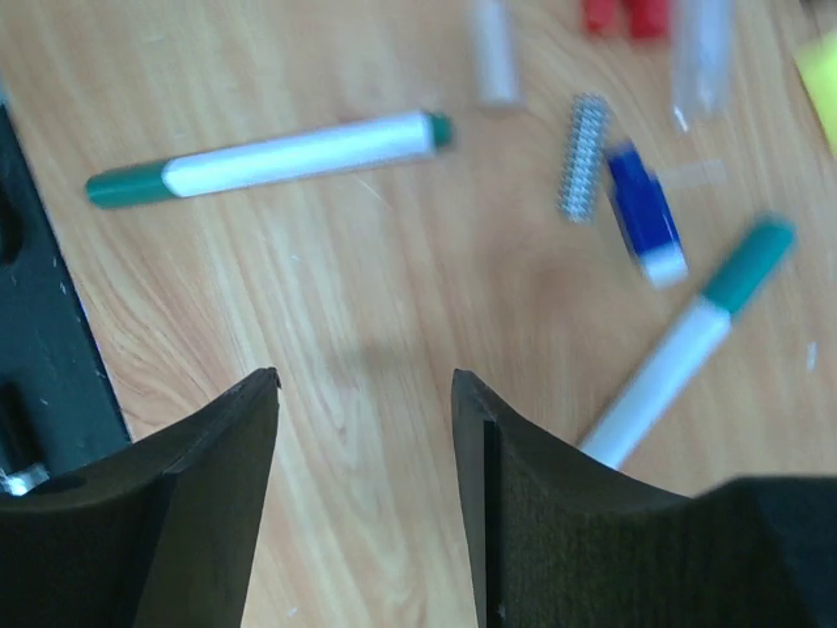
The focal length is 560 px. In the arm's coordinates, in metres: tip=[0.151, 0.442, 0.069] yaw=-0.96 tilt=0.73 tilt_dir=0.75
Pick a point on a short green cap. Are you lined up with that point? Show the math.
Short green cap: pixel (751, 264)
Spot straight below the gripper: (386, 348)
Error right in the picture ≈ 0.112 m
Error up in the picture ≈ 0.030 m
Picture right, in the arm's axes = (cos(yaw), sin(yaw)) = (cos(-0.96), sin(-0.96)) = (0.574, -0.819)
Picture up, in the arm's axes = (-sin(yaw), cos(yaw)) = (0.819, 0.574)
Move = error right × picture right + error up × picture up = 0.112 × (0.574, -0.819) + 0.030 × (0.819, 0.574) = (0.089, -0.075) m
Target = tip + move = (0.151, 0.442) + (0.089, -0.075) = (0.240, 0.367) m
Distance to move = √(0.089² + (-0.075)²) = 0.116 m
Lined up (within 0.02 m)? 0.116 ≥ 0.02, so no
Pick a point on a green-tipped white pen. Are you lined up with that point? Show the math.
Green-tipped white pen: pixel (396, 138)
Spot straight below the gripper: (386, 348)
Error right in the picture ≈ 0.005 m
Error up in the picture ≈ 0.068 m
Picture right, in the arm's axes = (cos(yaw), sin(yaw)) = (cos(-0.96), sin(-0.96)) = (0.574, -0.819)
Picture up, in the arm's axes = (-sin(yaw), cos(yaw)) = (0.819, 0.574)
Move = error right × picture right + error up × picture up = 0.005 × (0.574, -0.819) + 0.068 × (0.819, 0.574) = (0.059, 0.035) m
Target = tip + move = (0.151, 0.442) + (0.059, 0.035) = (0.210, 0.477) m
Distance to move = √(0.059² + 0.035²) = 0.069 m
Lined up (within 0.02 m)? 0.069 ≥ 0.02, so no
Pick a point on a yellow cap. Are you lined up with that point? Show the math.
Yellow cap: pixel (832, 75)
Spot straight below the gripper: (386, 348)
Error right in the picture ≈ 0.128 m
Error up in the picture ≈ 0.084 m
Picture right, in the arm's axes = (cos(yaw), sin(yaw)) = (cos(-0.96), sin(-0.96)) = (0.574, -0.819)
Picture up, in the arm's axes = (-sin(yaw), cos(yaw)) = (0.819, 0.574)
Move = error right × picture right + error up × picture up = 0.128 × (0.574, -0.819) + 0.084 × (0.819, 0.574) = (0.142, -0.057) m
Target = tip + move = (0.151, 0.442) + (0.142, -0.057) = (0.293, 0.385) m
Distance to move = √(0.142² + (-0.057)²) = 0.153 m
Lined up (within 0.02 m)? 0.153 ≥ 0.02, so no
